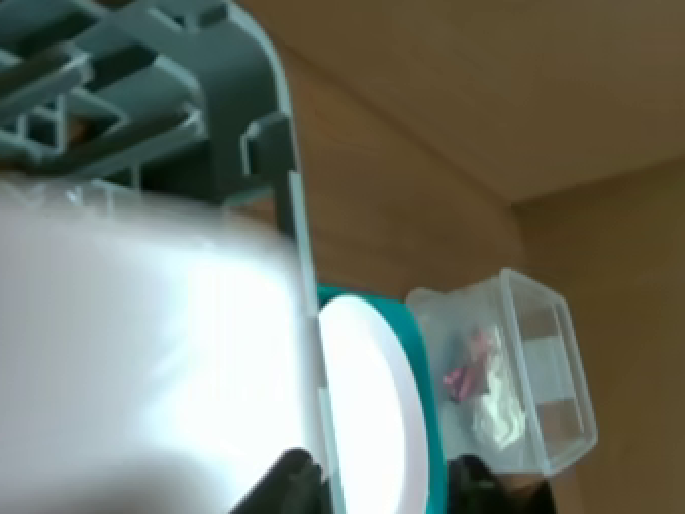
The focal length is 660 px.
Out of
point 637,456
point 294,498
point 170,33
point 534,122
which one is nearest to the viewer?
point 294,498

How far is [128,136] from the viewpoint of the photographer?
11.06 inches

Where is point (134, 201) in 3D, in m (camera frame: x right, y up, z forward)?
(-0.100, 0.027, 0.325)

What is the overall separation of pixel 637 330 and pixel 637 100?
0.498 metres

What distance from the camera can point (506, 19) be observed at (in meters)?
0.554

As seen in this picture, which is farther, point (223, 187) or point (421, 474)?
point (421, 474)

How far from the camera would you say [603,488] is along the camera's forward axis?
1129 millimetres

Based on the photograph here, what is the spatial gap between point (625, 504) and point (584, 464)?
92 millimetres

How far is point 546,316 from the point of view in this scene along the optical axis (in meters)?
0.849

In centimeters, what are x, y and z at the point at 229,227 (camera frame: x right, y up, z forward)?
(-5.2, 1.4, 30.8)

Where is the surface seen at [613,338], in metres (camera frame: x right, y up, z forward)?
(0.487, -0.147, 1.149)

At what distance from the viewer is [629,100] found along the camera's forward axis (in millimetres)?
786

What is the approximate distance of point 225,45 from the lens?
0.296 m

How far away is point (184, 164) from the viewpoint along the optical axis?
1.060 ft

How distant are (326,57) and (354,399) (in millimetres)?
297

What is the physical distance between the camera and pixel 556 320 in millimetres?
843

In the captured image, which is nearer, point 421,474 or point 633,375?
point 421,474

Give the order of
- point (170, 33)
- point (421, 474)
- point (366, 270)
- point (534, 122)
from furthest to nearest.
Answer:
point (534, 122)
point (366, 270)
point (421, 474)
point (170, 33)

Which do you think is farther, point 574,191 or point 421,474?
point 574,191

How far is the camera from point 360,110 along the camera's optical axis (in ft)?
2.178

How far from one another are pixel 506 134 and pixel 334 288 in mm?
455

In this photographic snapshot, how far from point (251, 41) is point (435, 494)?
42.5cm

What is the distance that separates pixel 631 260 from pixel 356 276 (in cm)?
78.0
